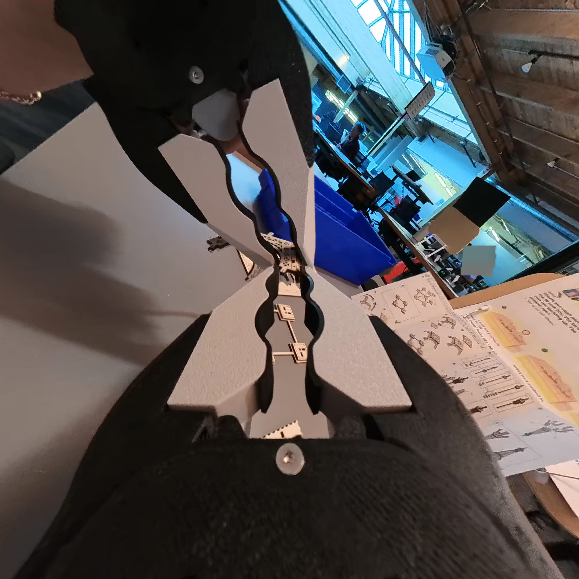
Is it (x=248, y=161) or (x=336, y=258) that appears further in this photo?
(x=248, y=161)

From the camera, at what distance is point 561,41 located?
9.360 feet

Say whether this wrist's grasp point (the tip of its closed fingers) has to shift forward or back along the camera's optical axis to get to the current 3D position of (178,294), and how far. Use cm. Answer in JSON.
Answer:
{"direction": "forward", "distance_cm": 8.6}

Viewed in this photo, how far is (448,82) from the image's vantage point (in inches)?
177.09

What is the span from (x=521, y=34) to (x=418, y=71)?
217.7 centimetres

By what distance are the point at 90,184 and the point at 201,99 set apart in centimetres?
22.2

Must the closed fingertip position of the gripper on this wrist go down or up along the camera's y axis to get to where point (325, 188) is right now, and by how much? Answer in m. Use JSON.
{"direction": "up", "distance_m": 0.232}

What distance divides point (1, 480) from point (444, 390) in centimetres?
19.1

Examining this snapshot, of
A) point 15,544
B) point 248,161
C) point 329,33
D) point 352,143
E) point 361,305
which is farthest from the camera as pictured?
point 329,33

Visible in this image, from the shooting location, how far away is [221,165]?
0.401ft

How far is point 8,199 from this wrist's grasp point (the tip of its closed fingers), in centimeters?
23.2

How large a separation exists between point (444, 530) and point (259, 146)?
0.14 meters

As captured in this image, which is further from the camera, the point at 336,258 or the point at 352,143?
the point at 352,143

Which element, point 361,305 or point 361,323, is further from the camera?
point 361,305

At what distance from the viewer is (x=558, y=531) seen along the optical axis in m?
1.66

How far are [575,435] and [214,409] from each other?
0.41 metres

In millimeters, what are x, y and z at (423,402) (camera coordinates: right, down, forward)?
(35, 30, 64)

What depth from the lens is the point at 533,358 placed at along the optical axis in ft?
1.20

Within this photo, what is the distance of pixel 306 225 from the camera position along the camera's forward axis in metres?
0.14

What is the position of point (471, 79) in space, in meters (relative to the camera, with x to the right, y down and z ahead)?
(3.349, -3.878, 4.478)

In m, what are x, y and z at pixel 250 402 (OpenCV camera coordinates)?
(-0.011, 0.033, 0.071)

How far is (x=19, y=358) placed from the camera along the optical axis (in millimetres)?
140

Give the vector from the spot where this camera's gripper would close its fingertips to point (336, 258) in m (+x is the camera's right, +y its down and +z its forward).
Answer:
(0.095, -0.049, 0.337)

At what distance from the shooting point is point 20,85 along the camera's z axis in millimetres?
161

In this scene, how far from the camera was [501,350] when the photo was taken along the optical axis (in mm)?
387

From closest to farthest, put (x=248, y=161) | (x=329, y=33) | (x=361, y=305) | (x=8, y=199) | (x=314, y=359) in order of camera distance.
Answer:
(x=314, y=359), (x=8, y=199), (x=361, y=305), (x=248, y=161), (x=329, y=33)

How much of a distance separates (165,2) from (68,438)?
209mm
